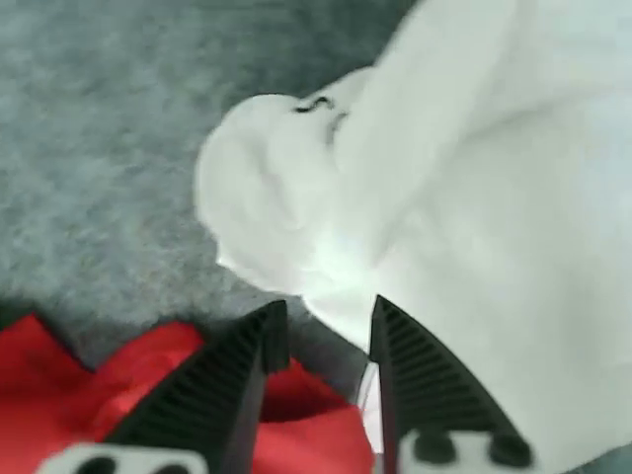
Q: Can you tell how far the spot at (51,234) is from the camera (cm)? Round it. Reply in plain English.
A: I'd say 16 centimeters.
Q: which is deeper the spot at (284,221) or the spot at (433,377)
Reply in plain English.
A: The spot at (284,221), it's more distant.
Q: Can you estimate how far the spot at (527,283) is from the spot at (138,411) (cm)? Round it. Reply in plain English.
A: They're about 15 centimeters apart.
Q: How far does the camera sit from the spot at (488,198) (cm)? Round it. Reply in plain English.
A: I'd estimate 16 centimeters.
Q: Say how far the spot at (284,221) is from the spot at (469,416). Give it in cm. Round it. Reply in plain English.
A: About 9 centimeters, straight-line.
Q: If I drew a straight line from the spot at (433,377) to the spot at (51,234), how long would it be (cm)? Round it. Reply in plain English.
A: About 13 centimeters.
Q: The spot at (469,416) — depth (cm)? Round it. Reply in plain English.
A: I'd estimate 8 centimeters.
